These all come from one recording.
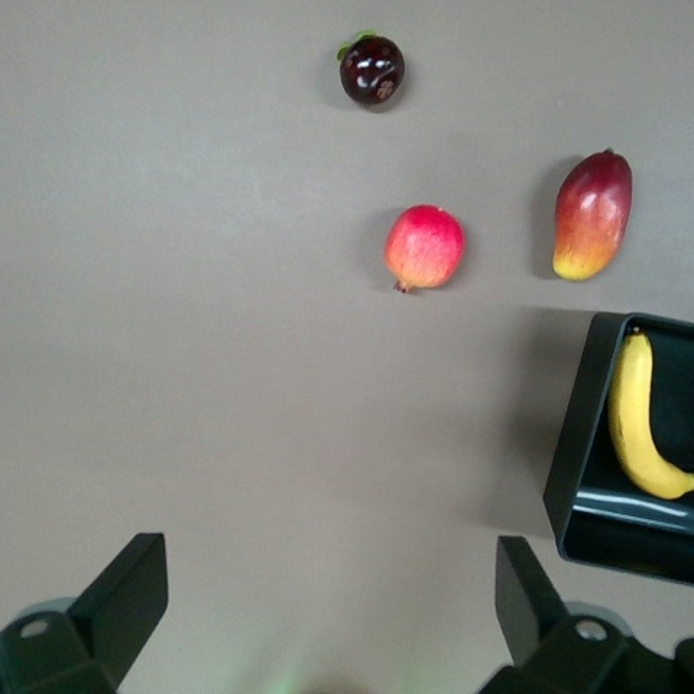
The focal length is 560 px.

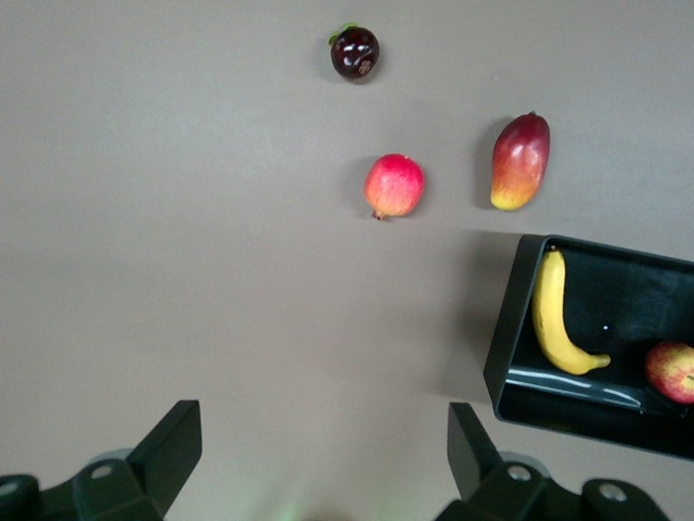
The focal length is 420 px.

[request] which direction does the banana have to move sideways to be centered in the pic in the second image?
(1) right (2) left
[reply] (2)
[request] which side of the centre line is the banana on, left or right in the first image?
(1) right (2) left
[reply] (1)
